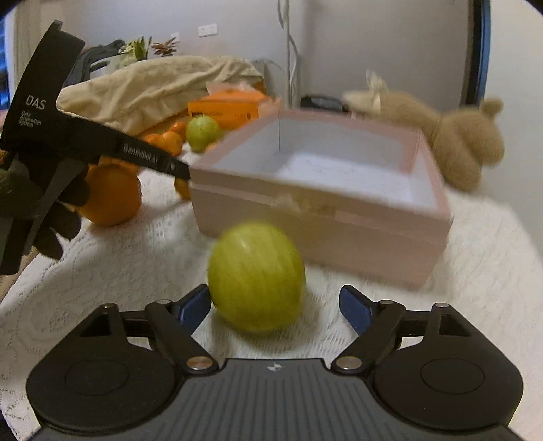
Prompt: Please determine whether point column 435, row 107 is closer to the camera than point column 268, row 303.
Response: Nope

Prompt: From where this photo was taken, how far away is point column 238, row 90?
Response: The range from the camera to point column 238, row 90 is 375 millimeters.

Prompt: What distance separates point column 473, row 222 from the camera?
Response: The camera sees point column 473, row 222 at a depth of 231 millimeters.

Prompt: Please tell me the depth of point column 368, row 24 as seen from the camera.
Response: The camera depth at point column 368, row 24 is 1188 millimeters.

